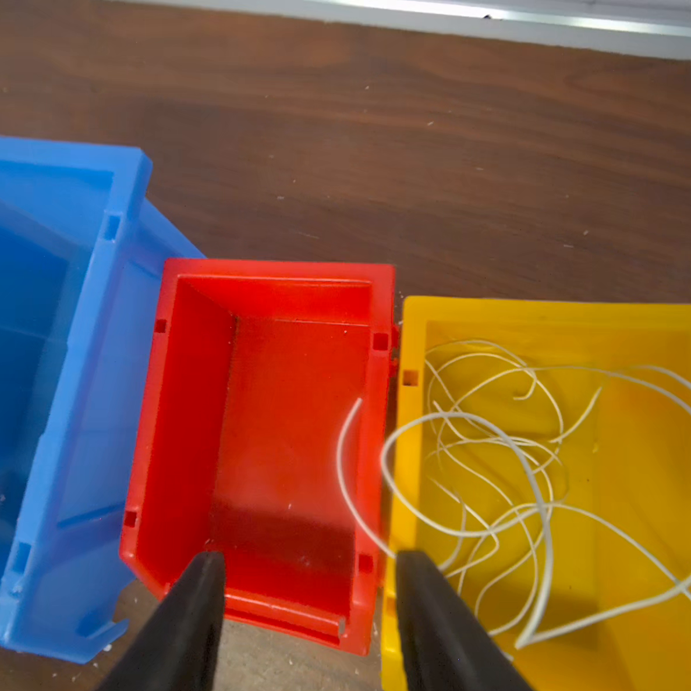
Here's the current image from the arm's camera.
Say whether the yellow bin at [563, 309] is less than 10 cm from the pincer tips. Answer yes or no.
No.

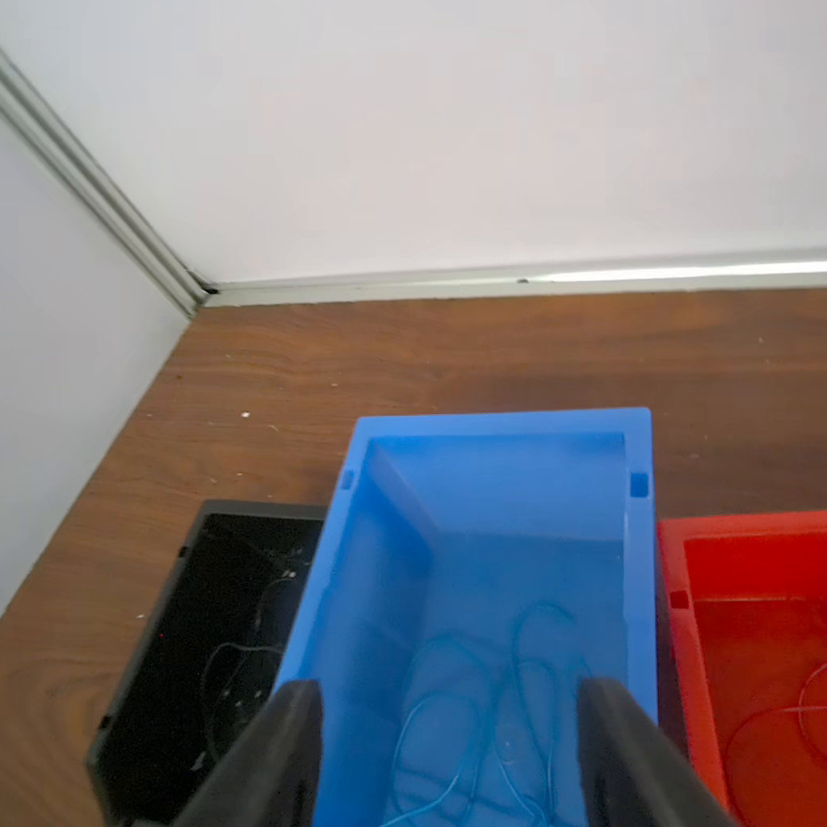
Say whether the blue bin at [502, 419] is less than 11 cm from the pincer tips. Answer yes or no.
No.

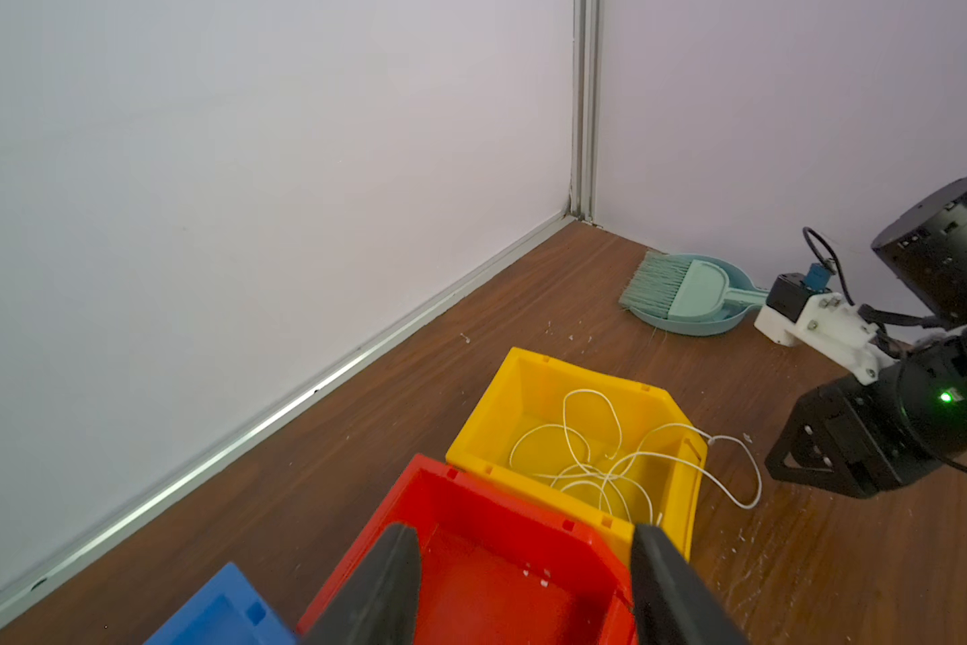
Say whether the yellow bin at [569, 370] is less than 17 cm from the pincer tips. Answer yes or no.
No.

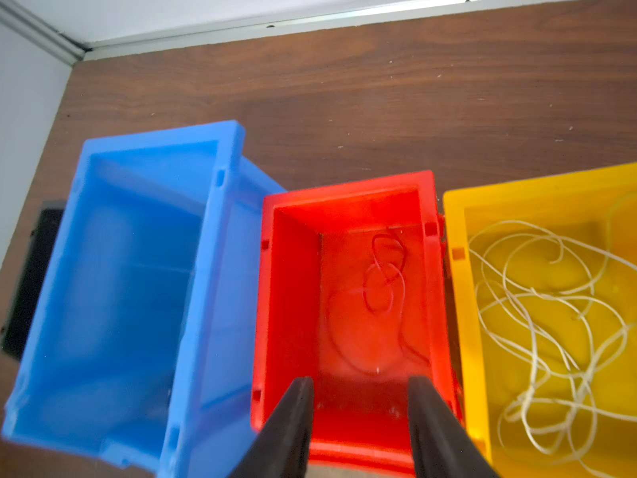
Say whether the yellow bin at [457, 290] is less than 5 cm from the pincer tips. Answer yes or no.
No.

